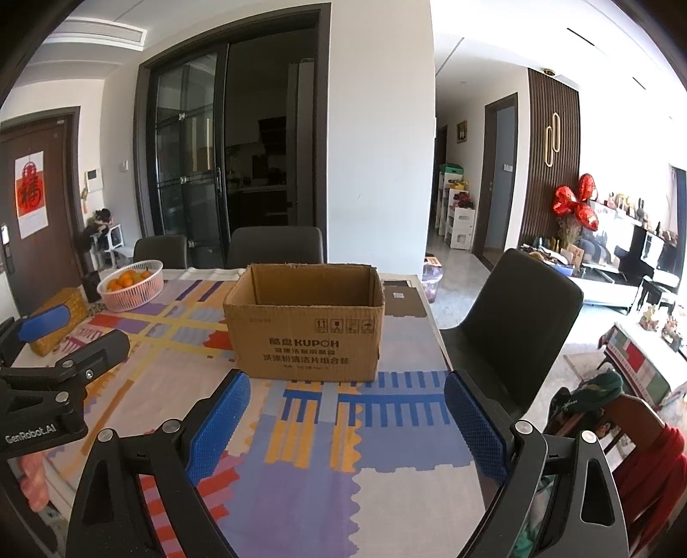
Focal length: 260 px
1. What's the distance to the surface at (463, 356) from the camera position, in centimeters?
approximately 79.7 cm
2. What's the distance to the surface at (490, 476) from the camera position, in centimeters?
approximately 6.2 cm
3. What's the distance to the surface at (223, 208) from the camera position, in centimeters?
approximately 161.7 cm
